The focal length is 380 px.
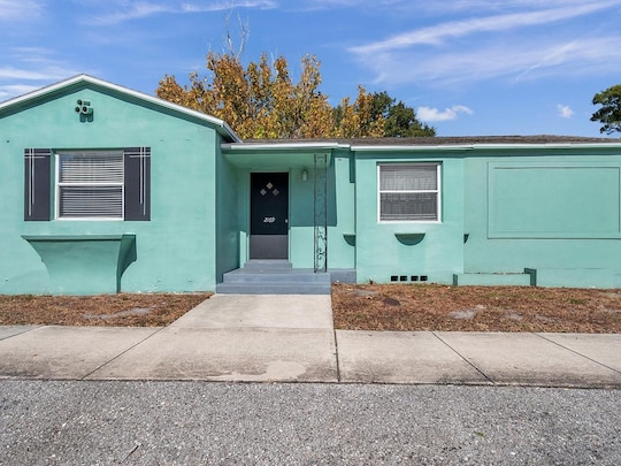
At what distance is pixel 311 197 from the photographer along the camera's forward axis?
32.0 feet

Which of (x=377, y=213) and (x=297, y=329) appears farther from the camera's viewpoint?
(x=377, y=213)

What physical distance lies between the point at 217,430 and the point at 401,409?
143cm

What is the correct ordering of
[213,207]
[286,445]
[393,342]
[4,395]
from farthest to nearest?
[213,207] → [393,342] → [4,395] → [286,445]

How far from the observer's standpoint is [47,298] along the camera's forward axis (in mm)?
7614

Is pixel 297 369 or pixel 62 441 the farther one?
pixel 297 369

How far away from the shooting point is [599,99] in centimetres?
2929

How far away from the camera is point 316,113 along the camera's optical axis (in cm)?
2185

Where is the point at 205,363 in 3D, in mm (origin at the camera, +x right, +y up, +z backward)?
(-1111, -1371, -4001)

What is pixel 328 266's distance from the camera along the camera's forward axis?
31.7 feet

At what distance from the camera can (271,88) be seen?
23006 mm

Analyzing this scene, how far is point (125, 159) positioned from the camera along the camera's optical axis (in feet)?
26.3

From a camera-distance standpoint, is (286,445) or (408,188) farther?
(408,188)

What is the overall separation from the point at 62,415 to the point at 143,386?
0.64 meters

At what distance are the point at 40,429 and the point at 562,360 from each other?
4.86 meters

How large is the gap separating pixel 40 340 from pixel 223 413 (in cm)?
331

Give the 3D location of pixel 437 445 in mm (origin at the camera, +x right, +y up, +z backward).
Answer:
(853, -1428, -2566)

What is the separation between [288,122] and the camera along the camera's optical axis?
22589 millimetres

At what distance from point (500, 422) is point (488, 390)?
54 centimetres

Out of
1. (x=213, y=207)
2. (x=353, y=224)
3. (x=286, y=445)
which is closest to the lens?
(x=286, y=445)

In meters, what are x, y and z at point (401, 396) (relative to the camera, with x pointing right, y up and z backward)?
(0.78, -1.39, -3.25)

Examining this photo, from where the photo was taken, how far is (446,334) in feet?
16.9

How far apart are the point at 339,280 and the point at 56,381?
6369 millimetres
